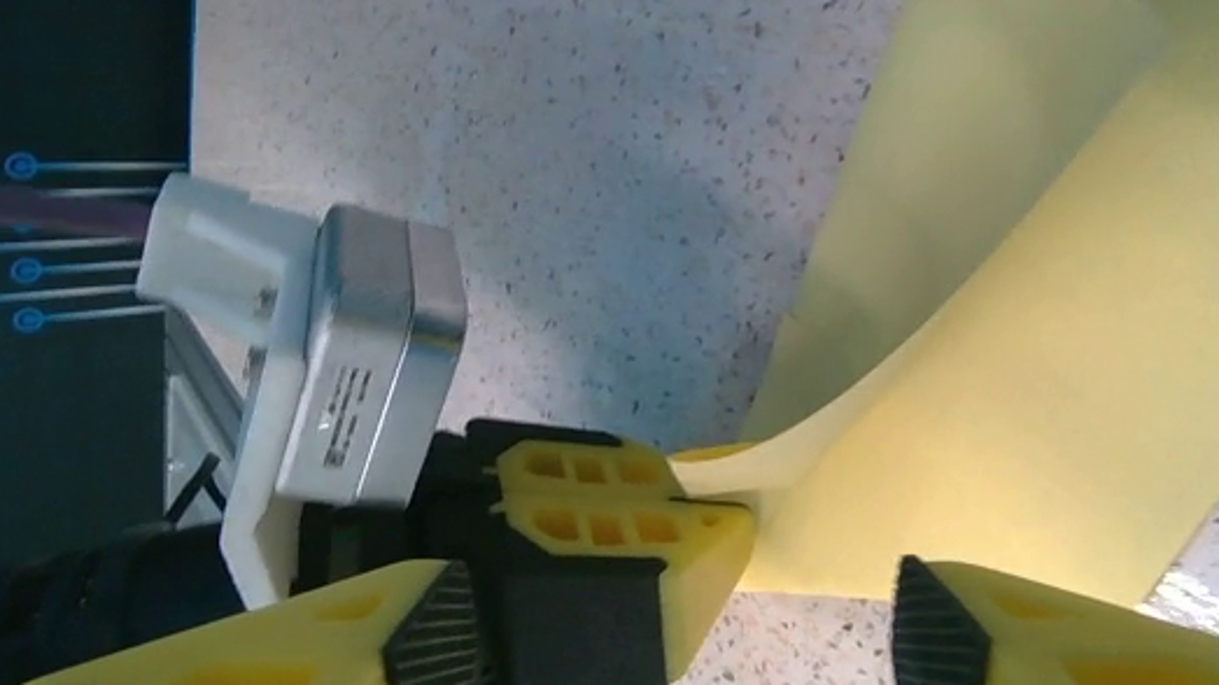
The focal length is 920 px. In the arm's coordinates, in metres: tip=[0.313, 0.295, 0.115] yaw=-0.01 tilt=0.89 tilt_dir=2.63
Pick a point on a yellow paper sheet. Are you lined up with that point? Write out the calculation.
Yellow paper sheet: at (1031, 397)
Spot straight below the gripper: (1115, 423)
Gap right in the image ≈ -0.016 m
Gap up in the image ≈ 0.002 m
Image right, in the arm's axes = (cos(yaw), sin(yaw)) = (cos(-0.01), sin(-0.01)) = (1.000, -0.010)
Image up, in the arm's axes = (-sin(yaw), cos(yaw)) = (0.010, 1.000)
Move = gap right × image right + gap up × image up = -0.016 × (1.000, -0.010) + 0.002 × (0.010, 1.000) = (-0.016, 0.002) m
Target = tip + move = (0.313, 0.295) + (-0.016, 0.002) = (0.297, 0.297) m
Distance to move = √((-0.016)² + 0.002²) = 0.016 m
Lined up (within 0.02 m)? 0.016 < 0.02, so yes
